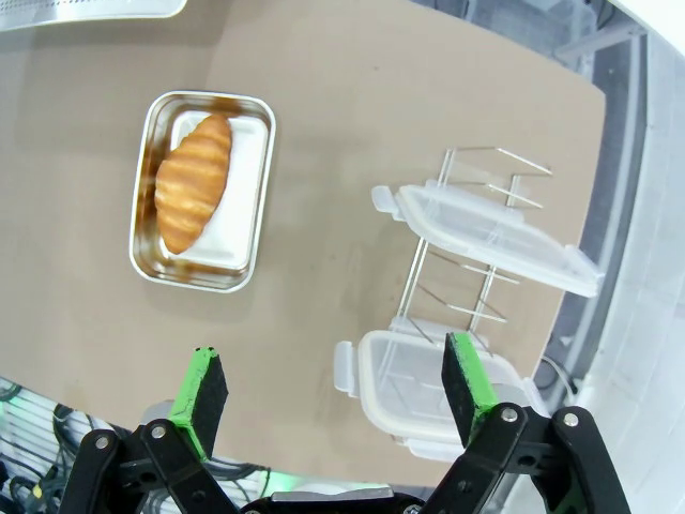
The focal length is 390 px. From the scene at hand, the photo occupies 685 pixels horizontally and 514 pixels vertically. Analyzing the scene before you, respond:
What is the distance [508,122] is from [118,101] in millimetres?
464

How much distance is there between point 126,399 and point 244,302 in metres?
0.21

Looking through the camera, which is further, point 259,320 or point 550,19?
point 550,19

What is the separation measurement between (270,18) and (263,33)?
0.069 ft

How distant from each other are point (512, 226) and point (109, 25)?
536 mm

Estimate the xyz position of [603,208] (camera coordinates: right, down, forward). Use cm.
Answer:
(107.5, -23.5, 138.0)

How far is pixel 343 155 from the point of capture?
0.41 metres

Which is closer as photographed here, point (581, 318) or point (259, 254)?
point (259, 254)

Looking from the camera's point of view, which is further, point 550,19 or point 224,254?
point 550,19

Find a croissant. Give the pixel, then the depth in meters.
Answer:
(195, 180), 0.333 meters

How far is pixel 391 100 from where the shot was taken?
40.3cm

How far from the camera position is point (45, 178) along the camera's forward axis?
1.229 feet

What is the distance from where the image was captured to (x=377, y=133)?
1.334ft

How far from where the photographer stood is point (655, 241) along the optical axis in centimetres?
122.5

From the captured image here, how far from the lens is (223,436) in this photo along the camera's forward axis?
43.7cm

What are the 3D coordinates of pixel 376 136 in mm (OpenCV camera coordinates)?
(32, -139, 407)

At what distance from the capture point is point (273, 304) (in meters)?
0.42

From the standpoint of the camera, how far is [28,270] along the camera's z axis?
1.270ft
